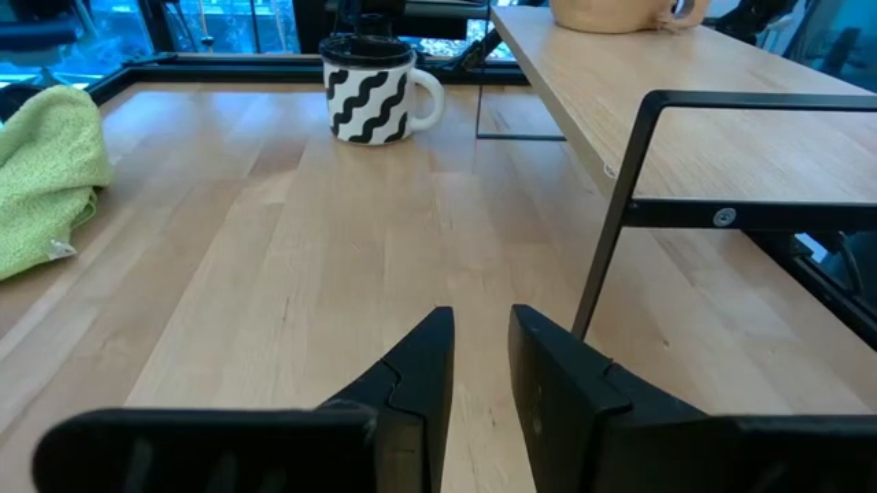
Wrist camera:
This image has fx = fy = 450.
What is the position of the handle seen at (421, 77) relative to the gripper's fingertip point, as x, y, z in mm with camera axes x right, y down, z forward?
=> [-34, -216, 391]
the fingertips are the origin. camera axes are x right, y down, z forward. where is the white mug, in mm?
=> [-84, -206, 362]
